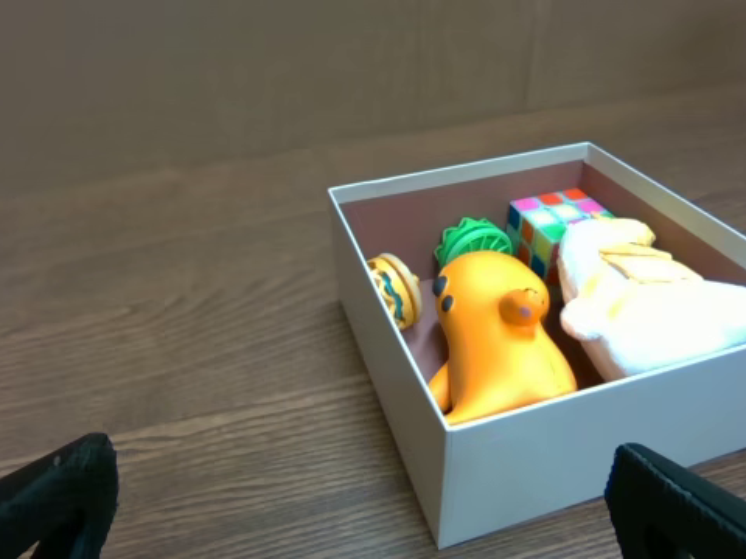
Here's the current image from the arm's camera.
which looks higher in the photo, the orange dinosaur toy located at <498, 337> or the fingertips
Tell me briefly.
The orange dinosaur toy located at <498, 337> is higher in the photo.
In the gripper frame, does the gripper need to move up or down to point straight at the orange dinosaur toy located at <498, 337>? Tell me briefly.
It's down in the gripper's frame.
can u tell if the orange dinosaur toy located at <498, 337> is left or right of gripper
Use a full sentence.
Relative to the gripper, the orange dinosaur toy located at <498, 337> is on the right.
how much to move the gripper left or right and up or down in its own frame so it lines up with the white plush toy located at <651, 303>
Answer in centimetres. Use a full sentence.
Move the gripper 14.0 cm to the right and 4.5 cm down.
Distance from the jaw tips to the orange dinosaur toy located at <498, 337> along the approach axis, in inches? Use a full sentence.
Ignoring sideways offset, the orange dinosaur toy located at <498, 337> is ahead of the fingertips along the gripper's axis by 5.5 in.
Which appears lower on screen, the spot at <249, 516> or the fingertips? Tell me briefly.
In the image, the spot at <249, 516> appears lower than the fingertips.
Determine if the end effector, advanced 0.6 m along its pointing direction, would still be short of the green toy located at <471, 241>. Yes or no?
No.
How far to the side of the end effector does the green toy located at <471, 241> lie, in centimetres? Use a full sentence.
To be in line with the green toy located at <471, 241>, the fingertips should slide 7.2 cm to the right.
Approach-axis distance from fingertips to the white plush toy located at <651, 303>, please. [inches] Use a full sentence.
The fingertips would draw level with the white plush toy located at <651, 303> after a forward move of 5.7 in.
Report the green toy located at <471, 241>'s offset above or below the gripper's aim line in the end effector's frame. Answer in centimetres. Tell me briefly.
Move the gripper 5.3 cm down.
